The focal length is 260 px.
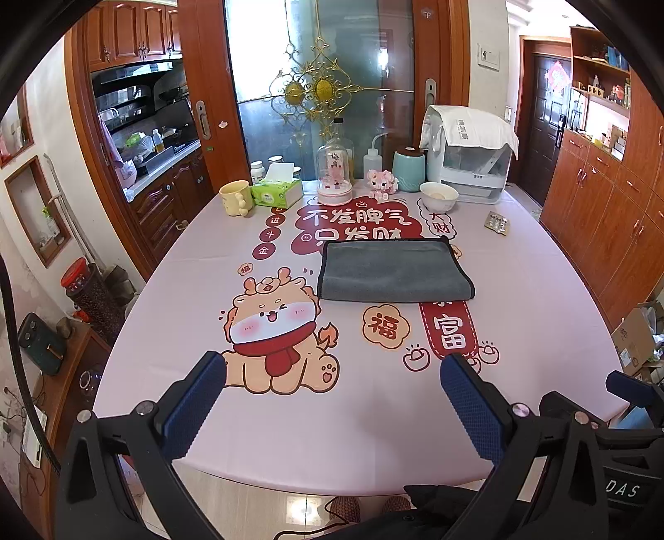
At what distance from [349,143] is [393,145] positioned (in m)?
0.158

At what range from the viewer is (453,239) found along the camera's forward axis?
22.97 inches

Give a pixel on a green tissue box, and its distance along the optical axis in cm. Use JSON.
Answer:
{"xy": [277, 193], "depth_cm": 69.8}

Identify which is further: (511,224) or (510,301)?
(511,224)

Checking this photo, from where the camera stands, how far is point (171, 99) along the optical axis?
1551mm

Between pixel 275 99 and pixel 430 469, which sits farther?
pixel 275 99

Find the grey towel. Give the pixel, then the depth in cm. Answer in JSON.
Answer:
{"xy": [394, 269], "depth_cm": 49.9}

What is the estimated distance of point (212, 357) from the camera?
0.316 ft

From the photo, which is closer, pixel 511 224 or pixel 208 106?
pixel 511 224

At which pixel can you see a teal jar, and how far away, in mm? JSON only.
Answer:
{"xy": [408, 170], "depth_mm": 719}

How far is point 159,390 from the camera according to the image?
0.344 meters

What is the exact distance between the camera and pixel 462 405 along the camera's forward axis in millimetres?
84

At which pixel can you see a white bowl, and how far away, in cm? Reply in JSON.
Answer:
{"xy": [438, 195], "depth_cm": 67.1}

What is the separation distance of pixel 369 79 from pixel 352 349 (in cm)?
80.3

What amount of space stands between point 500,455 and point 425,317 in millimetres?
396

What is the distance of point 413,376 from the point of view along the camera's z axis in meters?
0.354

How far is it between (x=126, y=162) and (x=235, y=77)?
1.022m

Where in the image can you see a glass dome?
[333, 176]

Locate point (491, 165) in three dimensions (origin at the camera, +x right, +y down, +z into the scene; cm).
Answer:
(49.3, -35.7, 61.0)

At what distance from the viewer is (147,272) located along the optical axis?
126.6 centimetres

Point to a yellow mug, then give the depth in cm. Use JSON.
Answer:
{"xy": [235, 199], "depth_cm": 67.0}

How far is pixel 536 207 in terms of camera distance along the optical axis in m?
2.183

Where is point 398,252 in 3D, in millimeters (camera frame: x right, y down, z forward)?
(148, -63, 544)
